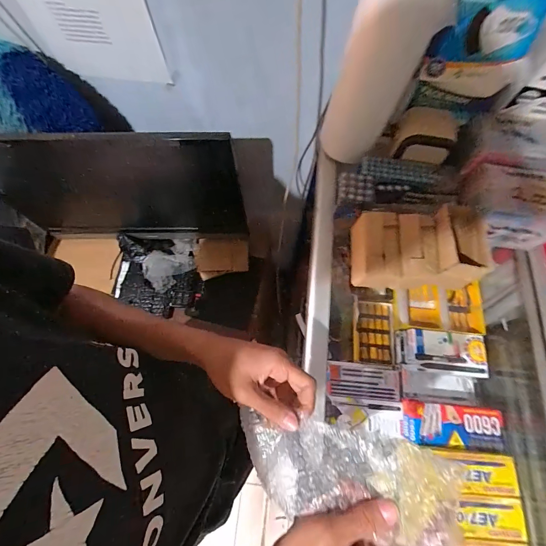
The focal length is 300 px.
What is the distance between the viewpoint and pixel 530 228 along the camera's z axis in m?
0.420

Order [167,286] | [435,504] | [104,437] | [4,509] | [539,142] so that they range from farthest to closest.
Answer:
[167,286] → [539,142] → [104,437] → [435,504] → [4,509]

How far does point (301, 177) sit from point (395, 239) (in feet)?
1.276

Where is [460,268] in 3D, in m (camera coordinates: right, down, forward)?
(0.251, -0.007, 0.402)

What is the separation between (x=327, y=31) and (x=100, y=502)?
746 mm

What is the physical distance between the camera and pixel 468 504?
1.535ft

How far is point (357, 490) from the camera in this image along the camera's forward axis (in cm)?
26.9

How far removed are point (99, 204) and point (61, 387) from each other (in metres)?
0.582

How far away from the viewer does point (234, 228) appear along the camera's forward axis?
80.8 centimetres

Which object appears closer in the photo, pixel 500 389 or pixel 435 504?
pixel 435 504

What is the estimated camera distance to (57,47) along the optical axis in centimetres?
53.0

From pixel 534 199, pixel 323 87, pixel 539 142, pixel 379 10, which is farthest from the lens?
pixel 323 87

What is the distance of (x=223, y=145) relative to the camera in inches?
21.12

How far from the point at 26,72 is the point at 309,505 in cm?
72.4

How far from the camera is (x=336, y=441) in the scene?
296 mm

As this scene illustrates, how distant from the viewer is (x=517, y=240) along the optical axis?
17.74 inches

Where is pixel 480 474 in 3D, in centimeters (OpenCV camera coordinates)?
(33.2, 32.1, 47.7)

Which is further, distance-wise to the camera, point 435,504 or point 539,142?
point 539,142

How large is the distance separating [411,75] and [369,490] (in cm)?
49.7

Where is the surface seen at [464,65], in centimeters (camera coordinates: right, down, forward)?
(25.1, -27.3, 39.3)

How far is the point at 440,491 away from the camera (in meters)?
0.244

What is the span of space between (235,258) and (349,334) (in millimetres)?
377

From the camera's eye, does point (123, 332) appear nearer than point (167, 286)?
Yes
